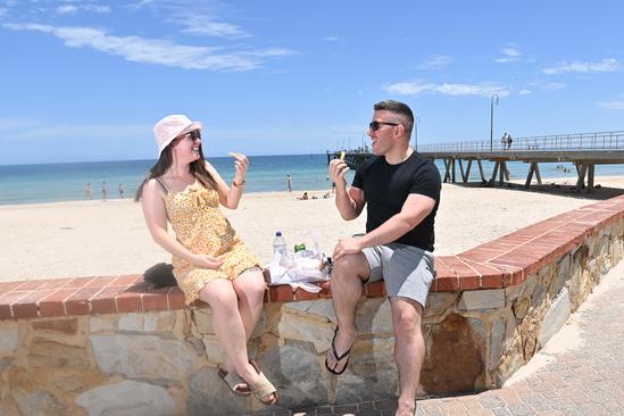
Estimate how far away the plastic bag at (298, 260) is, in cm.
229.7
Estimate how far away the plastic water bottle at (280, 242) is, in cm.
248.6
